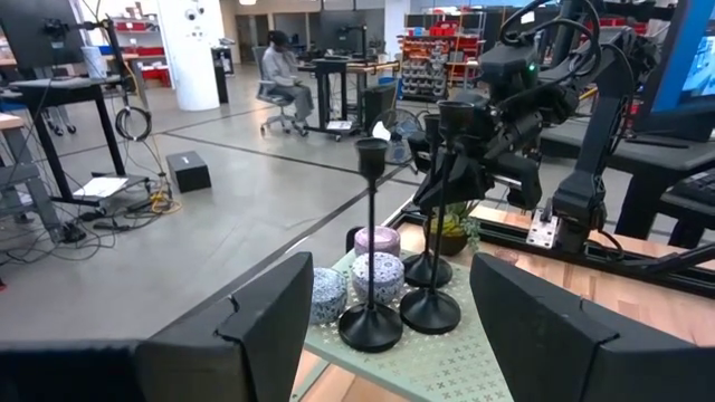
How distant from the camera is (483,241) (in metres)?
0.771

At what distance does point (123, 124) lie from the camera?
3.165 metres

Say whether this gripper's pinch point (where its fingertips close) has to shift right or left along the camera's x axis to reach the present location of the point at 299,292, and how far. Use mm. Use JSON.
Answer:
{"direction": "left", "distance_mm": 25}

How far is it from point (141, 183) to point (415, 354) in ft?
10.277

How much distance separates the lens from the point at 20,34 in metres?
1.925

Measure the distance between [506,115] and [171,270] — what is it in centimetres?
208.6

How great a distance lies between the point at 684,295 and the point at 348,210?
1969 millimetres

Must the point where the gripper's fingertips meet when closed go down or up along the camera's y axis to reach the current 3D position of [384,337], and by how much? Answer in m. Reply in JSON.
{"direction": "down", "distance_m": 0.118}

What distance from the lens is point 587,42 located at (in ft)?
1.484

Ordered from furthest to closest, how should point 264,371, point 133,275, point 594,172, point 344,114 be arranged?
point 344,114
point 133,275
point 594,172
point 264,371

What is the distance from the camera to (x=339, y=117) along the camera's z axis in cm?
418.8

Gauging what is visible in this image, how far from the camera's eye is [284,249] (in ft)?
6.962

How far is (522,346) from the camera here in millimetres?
79

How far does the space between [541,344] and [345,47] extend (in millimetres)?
4246

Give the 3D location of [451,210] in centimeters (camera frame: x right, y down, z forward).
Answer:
(17.8, 1.1, 70.8)

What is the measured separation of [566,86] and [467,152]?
0.558 ft

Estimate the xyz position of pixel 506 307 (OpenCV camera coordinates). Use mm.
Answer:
(35, 24, 85)

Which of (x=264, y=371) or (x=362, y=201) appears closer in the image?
(x=264, y=371)

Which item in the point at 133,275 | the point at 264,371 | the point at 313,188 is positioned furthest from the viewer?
the point at 313,188

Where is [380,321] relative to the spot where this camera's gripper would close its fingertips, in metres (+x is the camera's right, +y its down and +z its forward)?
(0.011, 0.104, 0.275)

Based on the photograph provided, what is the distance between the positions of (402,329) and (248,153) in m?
3.425

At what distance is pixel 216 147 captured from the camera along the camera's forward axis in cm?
376.0

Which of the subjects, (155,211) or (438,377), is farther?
(155,211)

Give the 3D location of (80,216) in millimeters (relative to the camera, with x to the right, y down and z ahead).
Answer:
(-1990, 78, 2546)

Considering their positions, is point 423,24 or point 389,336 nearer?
point 389,336

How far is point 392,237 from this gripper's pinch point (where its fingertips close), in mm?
374

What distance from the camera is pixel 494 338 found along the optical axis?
9.2 centimetres
